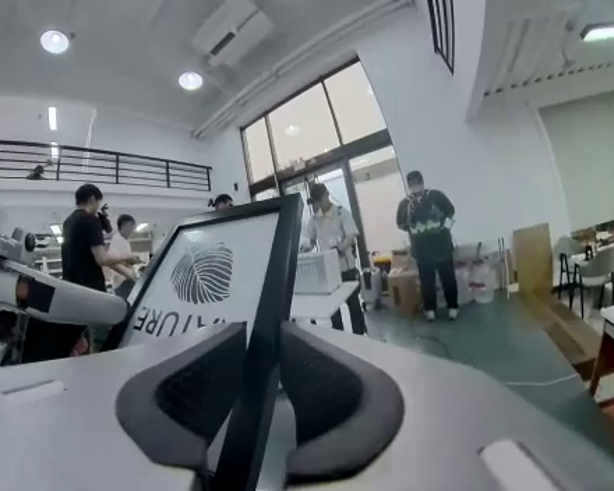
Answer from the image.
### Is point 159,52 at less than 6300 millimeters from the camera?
Yep

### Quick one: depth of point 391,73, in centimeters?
306.7 centimeters

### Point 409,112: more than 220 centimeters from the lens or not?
Yep

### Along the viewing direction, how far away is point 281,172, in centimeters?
480.5 centimeters

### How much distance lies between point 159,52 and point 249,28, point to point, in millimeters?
2293 millimeters

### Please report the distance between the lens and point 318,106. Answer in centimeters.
412.9 centimeters

